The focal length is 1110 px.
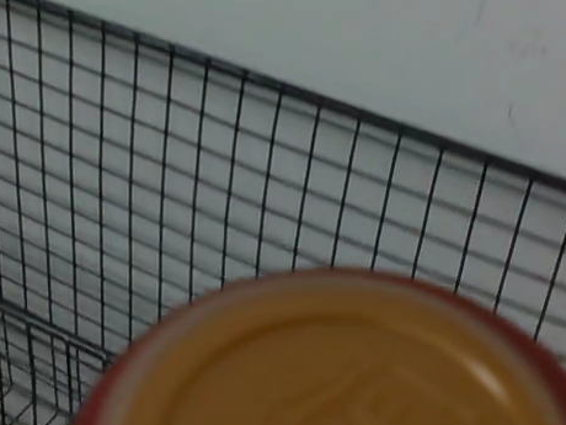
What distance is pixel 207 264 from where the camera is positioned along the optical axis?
0.436m

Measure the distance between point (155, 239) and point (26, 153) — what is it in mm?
64

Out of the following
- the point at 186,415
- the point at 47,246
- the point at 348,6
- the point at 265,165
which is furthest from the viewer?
the point at 47,246

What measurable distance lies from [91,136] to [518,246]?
166mm

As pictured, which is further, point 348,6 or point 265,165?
point 265,165

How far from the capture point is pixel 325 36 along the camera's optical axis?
13.86 inches

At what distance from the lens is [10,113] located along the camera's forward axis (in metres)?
0.440

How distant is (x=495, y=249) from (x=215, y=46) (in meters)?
0.115

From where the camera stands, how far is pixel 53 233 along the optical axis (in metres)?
0.468

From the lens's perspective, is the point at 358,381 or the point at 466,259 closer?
the point at 358,381

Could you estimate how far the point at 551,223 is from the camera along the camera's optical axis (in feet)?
1.155

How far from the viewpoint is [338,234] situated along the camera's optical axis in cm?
39.4

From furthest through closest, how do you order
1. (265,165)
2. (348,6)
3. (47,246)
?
(47,246) > (265,165) > (348,6)

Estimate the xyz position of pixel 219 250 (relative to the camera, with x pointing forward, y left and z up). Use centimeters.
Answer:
(42.8, 2.4, -1.5)

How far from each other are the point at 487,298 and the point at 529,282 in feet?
0.059

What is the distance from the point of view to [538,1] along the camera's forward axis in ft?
1.029

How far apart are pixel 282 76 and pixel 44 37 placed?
0.322ft

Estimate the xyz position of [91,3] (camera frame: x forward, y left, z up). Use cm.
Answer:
(38.8, 6.7, 7.4)

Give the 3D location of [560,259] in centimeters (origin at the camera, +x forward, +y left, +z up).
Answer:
(35.5, -8.7, -1.5)

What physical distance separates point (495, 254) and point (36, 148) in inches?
7.44

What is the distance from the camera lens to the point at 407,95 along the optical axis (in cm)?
35.0

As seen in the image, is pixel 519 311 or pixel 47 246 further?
pixel 47 246

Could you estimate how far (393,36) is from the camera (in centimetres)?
34.1
